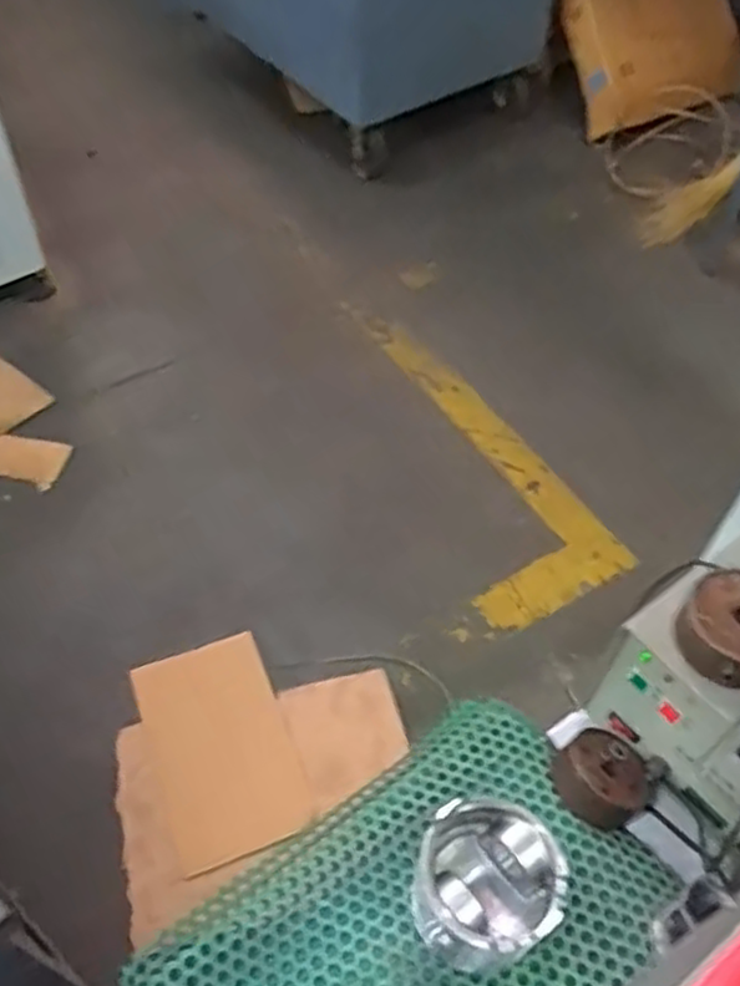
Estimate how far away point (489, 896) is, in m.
0.51
